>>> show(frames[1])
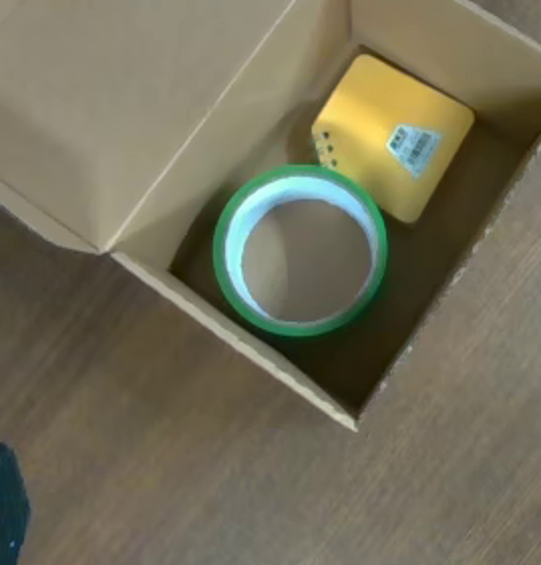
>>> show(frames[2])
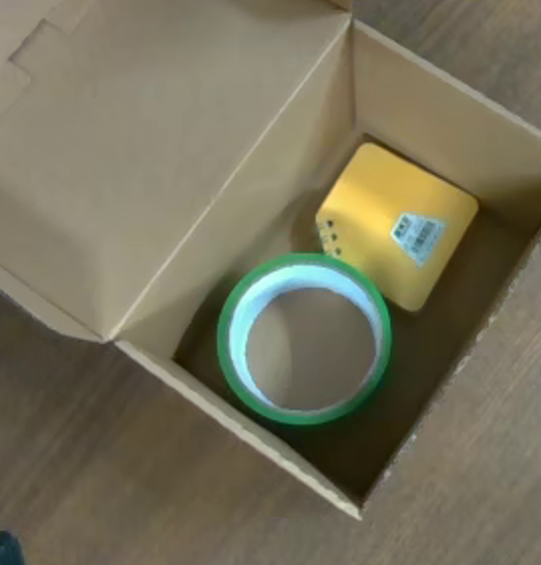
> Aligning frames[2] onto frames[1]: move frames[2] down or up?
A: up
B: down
A: up
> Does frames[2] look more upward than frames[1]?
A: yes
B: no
A: yes
